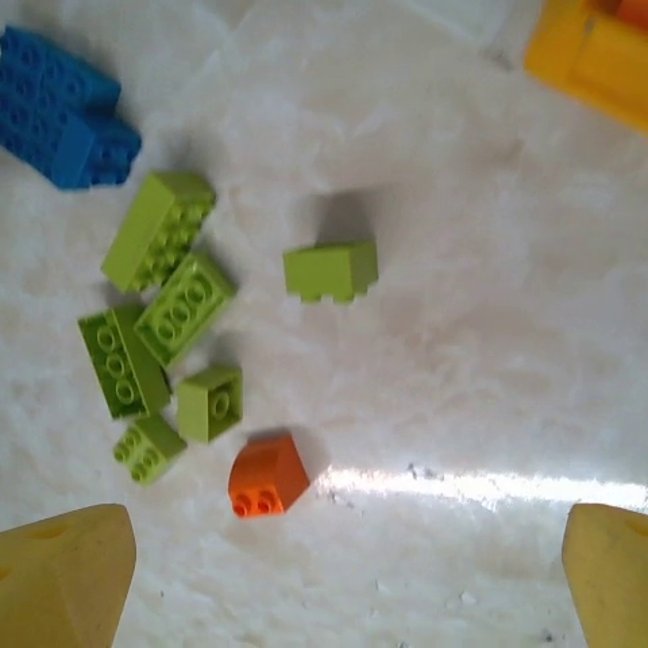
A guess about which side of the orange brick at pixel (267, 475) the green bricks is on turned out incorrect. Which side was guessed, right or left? Right.
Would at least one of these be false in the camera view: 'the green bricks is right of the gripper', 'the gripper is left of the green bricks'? Yes.
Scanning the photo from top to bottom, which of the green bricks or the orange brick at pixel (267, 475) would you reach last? The orange brick.
